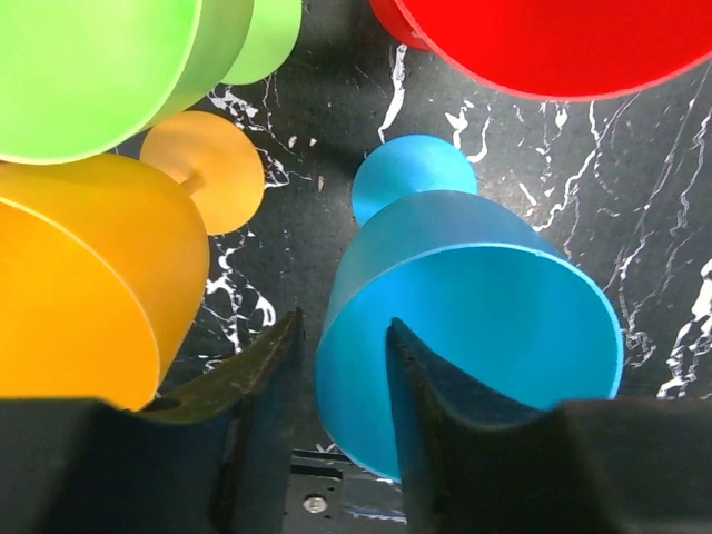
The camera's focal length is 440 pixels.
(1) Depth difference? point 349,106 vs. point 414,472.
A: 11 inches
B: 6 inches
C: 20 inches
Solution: B
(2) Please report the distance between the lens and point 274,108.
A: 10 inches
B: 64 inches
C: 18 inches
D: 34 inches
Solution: A
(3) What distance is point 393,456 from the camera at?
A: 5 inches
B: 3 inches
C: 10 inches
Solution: A
